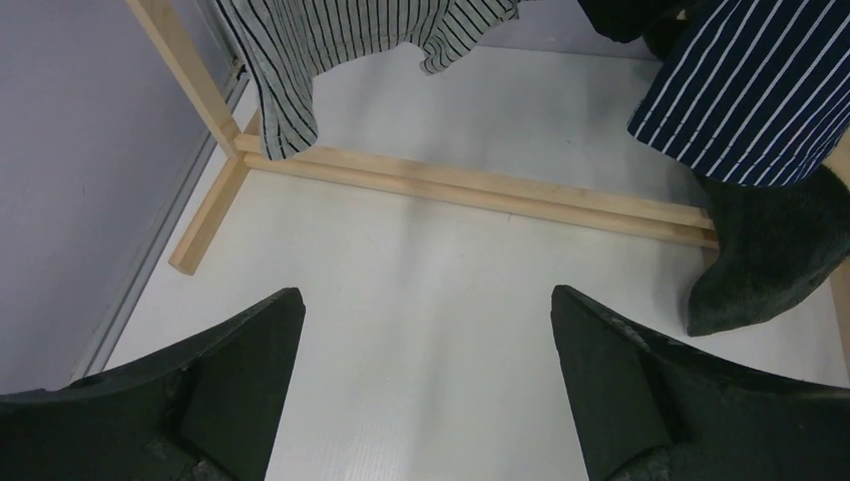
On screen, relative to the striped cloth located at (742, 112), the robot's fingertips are lower.
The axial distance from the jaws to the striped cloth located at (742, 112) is 5.6 centimetres.
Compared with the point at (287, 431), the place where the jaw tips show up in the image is higher.
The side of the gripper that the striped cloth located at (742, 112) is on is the right.
